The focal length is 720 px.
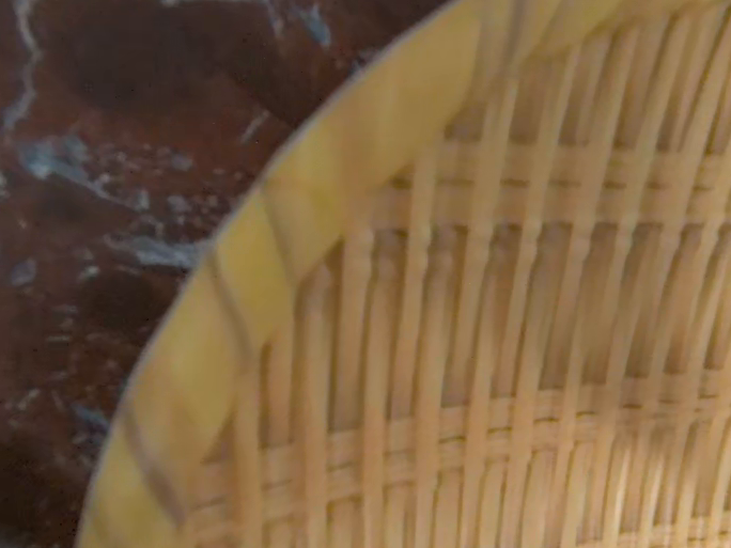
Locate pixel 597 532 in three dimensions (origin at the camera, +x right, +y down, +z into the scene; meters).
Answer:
(0.037, 0.039, 0.107)

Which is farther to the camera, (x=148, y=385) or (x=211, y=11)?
(x=211, y=11)

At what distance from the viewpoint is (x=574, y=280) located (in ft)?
0.32

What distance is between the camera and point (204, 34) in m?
0.10

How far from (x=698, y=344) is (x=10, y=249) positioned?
0.314 feet

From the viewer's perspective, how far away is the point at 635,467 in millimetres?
107

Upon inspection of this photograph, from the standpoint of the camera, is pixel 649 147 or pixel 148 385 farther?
pixel 649 147

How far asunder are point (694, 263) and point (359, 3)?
2.27 inches

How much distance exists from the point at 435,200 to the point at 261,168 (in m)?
0.03

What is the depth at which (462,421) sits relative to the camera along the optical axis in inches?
3.75

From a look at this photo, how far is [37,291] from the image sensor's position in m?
0.10

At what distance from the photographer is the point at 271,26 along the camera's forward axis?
0.11 meters

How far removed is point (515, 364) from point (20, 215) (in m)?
0.07

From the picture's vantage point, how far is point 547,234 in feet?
0.31

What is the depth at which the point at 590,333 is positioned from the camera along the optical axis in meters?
0.10

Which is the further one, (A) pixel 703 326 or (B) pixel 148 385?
(A) pixel 703 326

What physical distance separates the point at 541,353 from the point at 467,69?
37mm

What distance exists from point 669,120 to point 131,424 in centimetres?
7.2

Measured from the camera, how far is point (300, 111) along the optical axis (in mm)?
108

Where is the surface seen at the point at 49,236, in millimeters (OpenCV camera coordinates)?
(-39, -3, 103)

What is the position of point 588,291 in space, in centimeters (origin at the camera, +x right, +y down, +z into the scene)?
(3.1, 0.2, 9.7)
